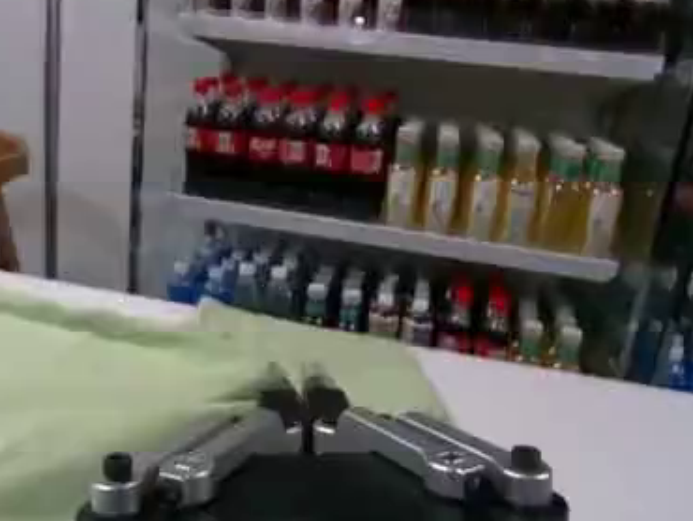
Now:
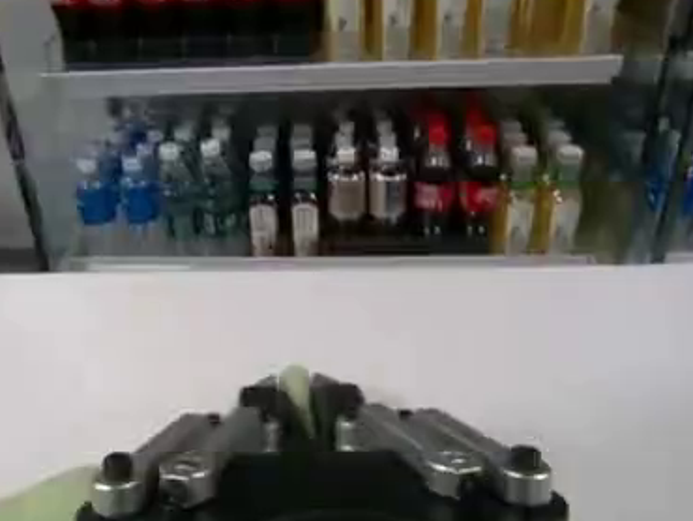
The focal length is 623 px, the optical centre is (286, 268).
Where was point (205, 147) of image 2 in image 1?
[275, 271]
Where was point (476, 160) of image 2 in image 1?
[491, 324]
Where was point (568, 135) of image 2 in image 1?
[574, 319]
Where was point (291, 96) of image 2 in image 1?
[352, 246]
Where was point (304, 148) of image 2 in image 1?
[353, 288]
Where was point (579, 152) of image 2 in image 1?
[579, 334]
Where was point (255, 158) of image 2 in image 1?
[313, 288]
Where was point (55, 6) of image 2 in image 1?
[188, 149]
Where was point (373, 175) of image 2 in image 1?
[405, 320]
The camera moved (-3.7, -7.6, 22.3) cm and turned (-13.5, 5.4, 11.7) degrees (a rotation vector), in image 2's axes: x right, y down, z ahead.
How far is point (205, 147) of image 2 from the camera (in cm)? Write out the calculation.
Same point in image 1: (275, 271)
Lens distortion: small
With the camera's turn undone = (275, 271) rotated by (13.5, -5.4, -11.7) degrees = (201, 131)
Disparity in y = 131 - 147 = -16 px
Pixels from centre = 131 - 268 = -137 px
Depth = (focal length * move down - pixels from centre * move ahead) / disparity = (623 * (-7.6) - (-137) * 22.3) / (-16) = (-4734.8 - (-3055.1)) / (-16) = -1679.7 / (-16) = 105.0 cm
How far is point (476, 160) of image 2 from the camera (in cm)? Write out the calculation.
Same point in image 1: (491, 324)
Lens distortion: small
With the camera's turn undone = (491, 324) rotated by (13.5, -5.4, -11.7) degrees = (422, 141)
Disparity in x = 422 - 476 = -54 px
Pixels from centre = 422 - 286 = 136 px
Depth = (focal length * move right - pixels from centre * move ahead) / disparity = (623 * (-3.7) - 136 * 22.3) / (-54) = (-2305.1 - 3032.8) / (-54) = -5337.9 / (-54) = 98.8 cm
